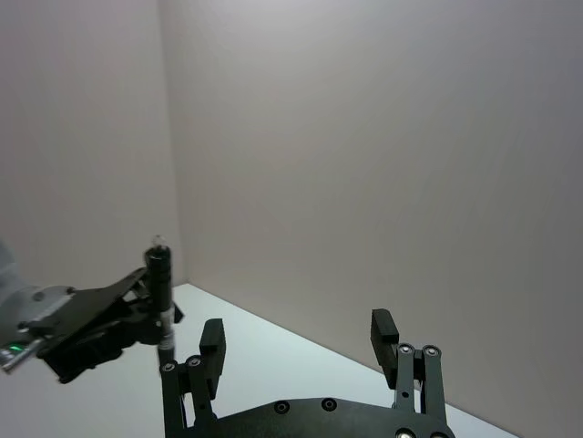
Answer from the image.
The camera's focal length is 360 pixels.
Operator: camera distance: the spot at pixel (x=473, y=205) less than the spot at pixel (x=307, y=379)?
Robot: Yep.
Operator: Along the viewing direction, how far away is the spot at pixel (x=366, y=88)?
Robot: 523 mm.
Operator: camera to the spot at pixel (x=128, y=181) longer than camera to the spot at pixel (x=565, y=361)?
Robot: Yep.
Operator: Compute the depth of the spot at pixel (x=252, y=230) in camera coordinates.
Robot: 774 mm or so.
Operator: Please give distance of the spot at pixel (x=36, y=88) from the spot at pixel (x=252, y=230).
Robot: The distance is about 508 mm.
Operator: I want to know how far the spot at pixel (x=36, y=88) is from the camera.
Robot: I'd estimate 696 mm.
